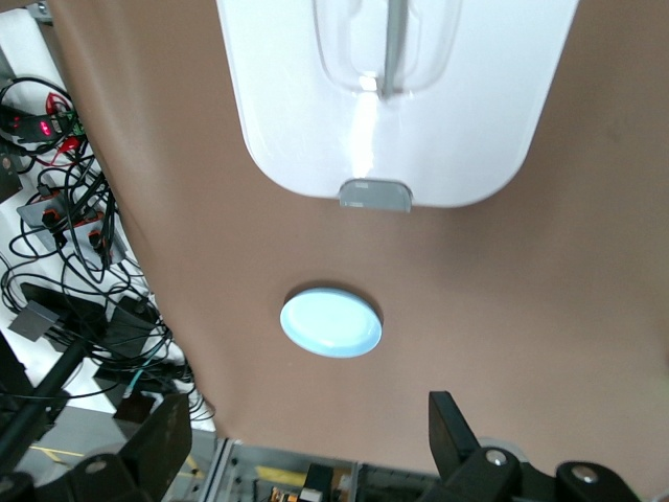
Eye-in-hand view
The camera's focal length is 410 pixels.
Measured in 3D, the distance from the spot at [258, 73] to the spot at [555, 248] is 46.2 cm.
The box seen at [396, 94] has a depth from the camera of 30.5 cm.
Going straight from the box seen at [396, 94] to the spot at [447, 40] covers 5.0 cm.
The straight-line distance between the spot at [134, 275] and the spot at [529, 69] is 74.4 cm.
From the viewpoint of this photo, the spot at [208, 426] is 117.5 cm away.
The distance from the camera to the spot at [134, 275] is 77.7 cm.
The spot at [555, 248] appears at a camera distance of 56.1 cm.
